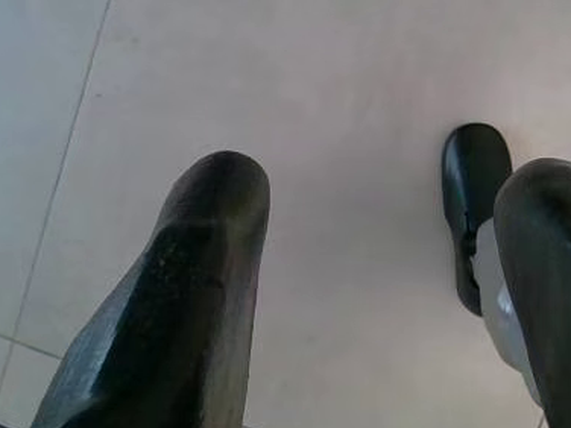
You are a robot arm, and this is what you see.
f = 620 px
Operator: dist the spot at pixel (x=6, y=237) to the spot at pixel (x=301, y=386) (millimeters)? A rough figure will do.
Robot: 375
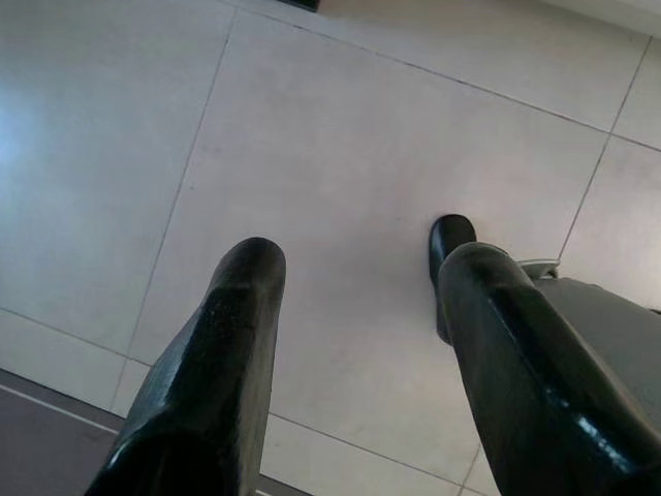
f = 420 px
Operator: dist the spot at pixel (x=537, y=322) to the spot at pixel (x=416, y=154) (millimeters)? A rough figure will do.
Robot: 577
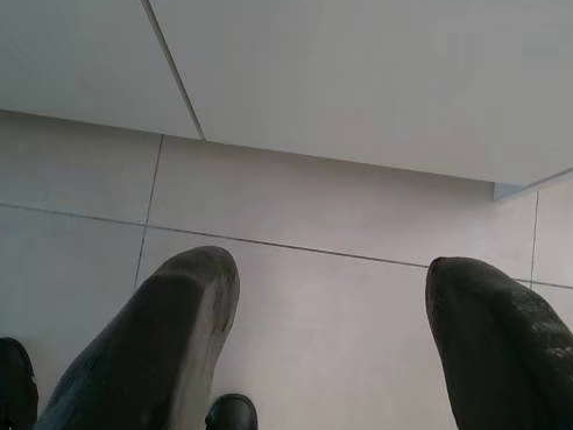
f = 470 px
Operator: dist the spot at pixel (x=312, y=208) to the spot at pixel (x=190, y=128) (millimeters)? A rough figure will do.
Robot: 201
